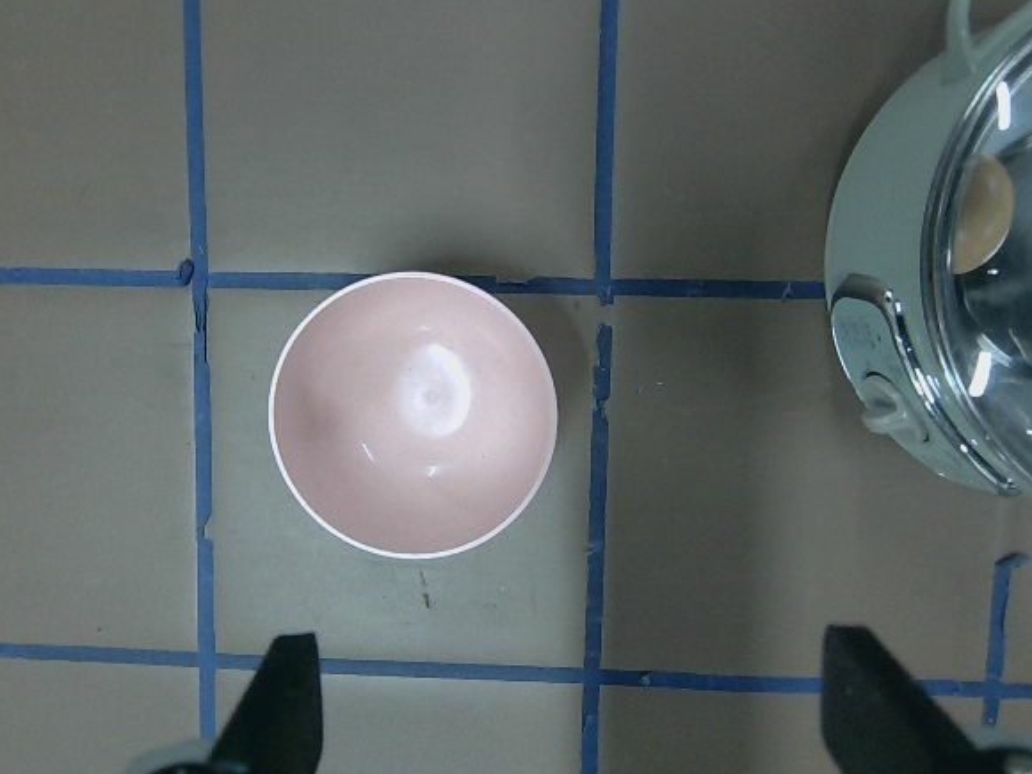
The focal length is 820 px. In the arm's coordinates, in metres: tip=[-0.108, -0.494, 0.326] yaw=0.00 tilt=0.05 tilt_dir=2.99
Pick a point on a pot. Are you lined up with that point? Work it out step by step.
Pot: at (945, 248)
Where the gripper would land: (553, 423)
Offset right in the picture ≈ 0.164 m
Offset up in the picture ≈ 0.083 m
Picture right, in the arm's axes = (cos(yaw), sin(yaw)) = (cos(0.00), sin(0.00)) = (1.000, 0.000)
Picture up, in the arm's axes = (-sin(yaw), cos(yaw)) = (0.000, 1.000)
Move = offset right × picture right + offset up × picture up = 0.164 × (1.000, 0.000) + 0.083 × (0.000, 1.000) = (0.164, 0.083) m
Goal = tip + move = (-0.108, -0.494) + (0.164, 0.083) = (0.056, -0.411) m
Distance to move = √(0.164² + 0.083²) = 0.184 m
Lined up (within 0.02 m)? 0.184 ≥ 0.02, so no
